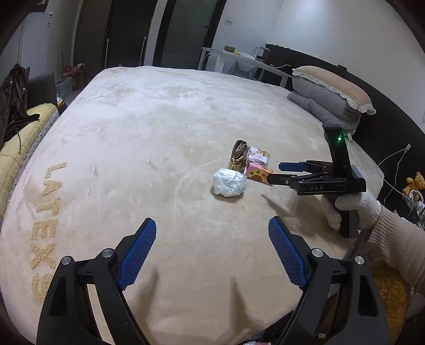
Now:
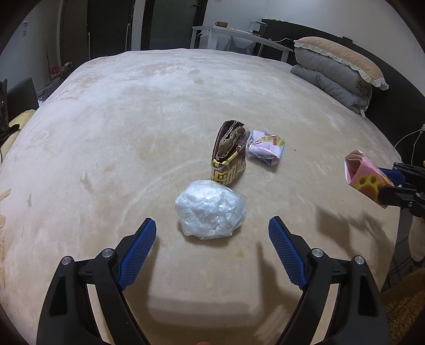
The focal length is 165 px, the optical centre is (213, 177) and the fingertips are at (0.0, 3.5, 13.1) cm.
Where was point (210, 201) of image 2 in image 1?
[230, 175]
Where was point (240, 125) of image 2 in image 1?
[245, 142]
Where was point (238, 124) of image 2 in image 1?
[244, 142]
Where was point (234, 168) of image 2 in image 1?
[240, 165]
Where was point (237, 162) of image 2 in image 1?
[242, 161]
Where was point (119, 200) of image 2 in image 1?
[176, 176]
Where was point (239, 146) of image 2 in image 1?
[244, 153]
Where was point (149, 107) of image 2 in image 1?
[182, 124]
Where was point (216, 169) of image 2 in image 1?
[233, 163]
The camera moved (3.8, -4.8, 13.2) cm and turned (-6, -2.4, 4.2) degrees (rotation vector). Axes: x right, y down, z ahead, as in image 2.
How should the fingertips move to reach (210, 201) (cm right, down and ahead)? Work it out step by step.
Match in image 1: (230, 175)
Lens distortion: small
Corrected for the turn = (230, 175) rotated by (6, 2.4, -4.2) degrees = (236, 156)
Shift in y = 156 - 201 = -45 px
Pixels from centre = 156 - 177 = -21 px
Depth = (focal length × move down - pixels from centre × move ahead) / shift = (165 × (-4.8) - (-21) × 13.2) / (-45) = (-792 - (-277.2)) / (-45) = -514.8 / (-45) = 11.4 cm
Right of the camera = (x - centre x) × depth / focal length = (210 - 213) × 11.4 / 165 = -0.2 cm
Down from the camera = (y - centre y) × depth / focal length = (201 - 177) × 11.4 / 165 = 1.7 cm
Offset = (right, down, depth) - fingertips = (-0.2, 1.7, 11.4) - (0.0, 3.5, 13.1) = (-0.2, -1.8, -1.7) cm
Between the fingers? no
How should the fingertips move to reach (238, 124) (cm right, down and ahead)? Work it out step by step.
Match in image 1: (244, 142)
Lens distortion: too large to triangulate
Estimated depth ≈ 15.2 cm
Right of the camera ≈ 2.4 cm
Down from the camera ≈ -5.1 cm
Offset = (right, down, depth) - fingertips = (2.4, -5.1, 15.2) - (0.0, 3.5, 13.1) = (2.4, -8.6, 2.1) cm
Between the fingers? no
